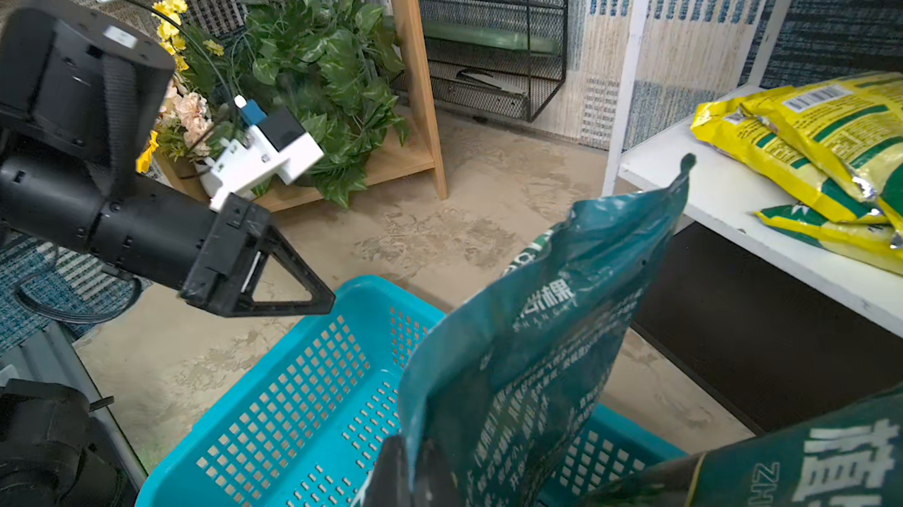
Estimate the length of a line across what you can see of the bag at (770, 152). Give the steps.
True span ≈ 16.2 cm
Edge pixels: (697, 107), (883, 222)
Apparent span = sqrt((883 - 697)^2 + (222 - 107)^2) = 219 px
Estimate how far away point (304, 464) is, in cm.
41.0
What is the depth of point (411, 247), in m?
0.612
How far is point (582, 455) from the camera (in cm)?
33.5
